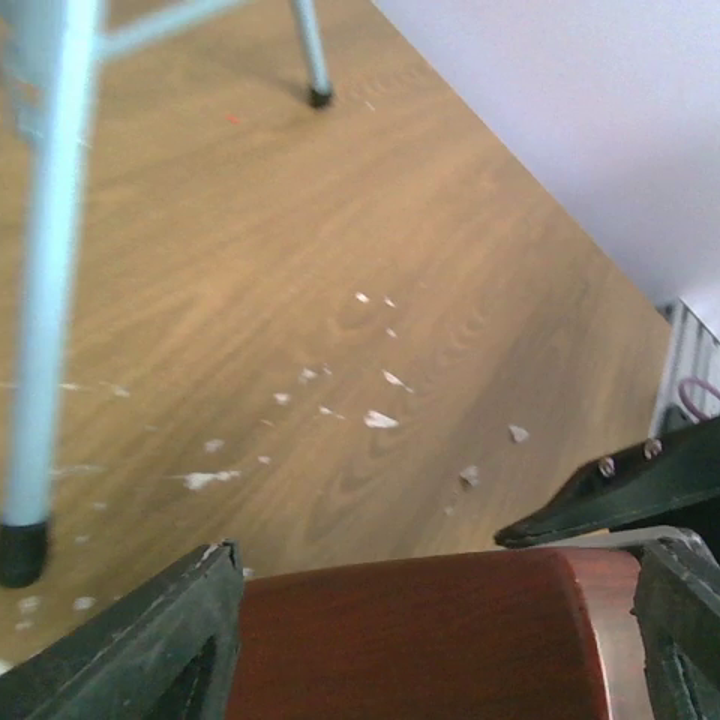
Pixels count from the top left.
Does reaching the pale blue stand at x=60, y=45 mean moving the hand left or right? left
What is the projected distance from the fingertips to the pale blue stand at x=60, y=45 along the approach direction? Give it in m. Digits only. 0.117
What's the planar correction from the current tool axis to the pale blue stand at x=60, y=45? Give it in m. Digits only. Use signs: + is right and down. [-0.107, -0.083]
